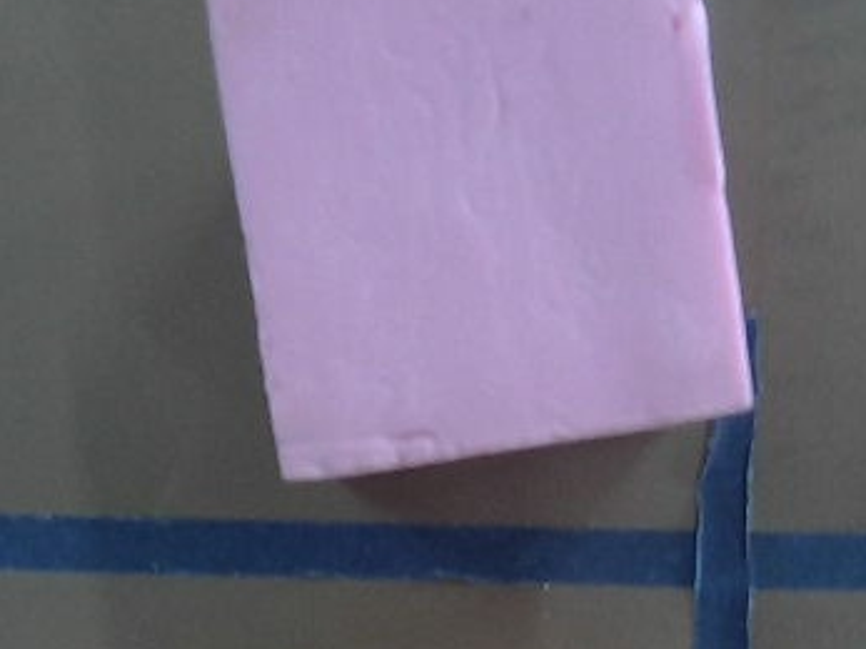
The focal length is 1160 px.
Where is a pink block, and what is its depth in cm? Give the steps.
Position in the image: (470, 116)
Opposite edges: (244, 226), (719, 152)
Size in the image = √((719 − 244)² + (226 − 152)²) = 481 px
Real size ≈ 5.9 cm
Depth = focal length × real size / size in the image = 1160 × 5.9 / 481 = 14.2 cm
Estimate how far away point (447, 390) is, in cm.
14.4
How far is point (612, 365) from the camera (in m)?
0.143
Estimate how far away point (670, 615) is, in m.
0.202
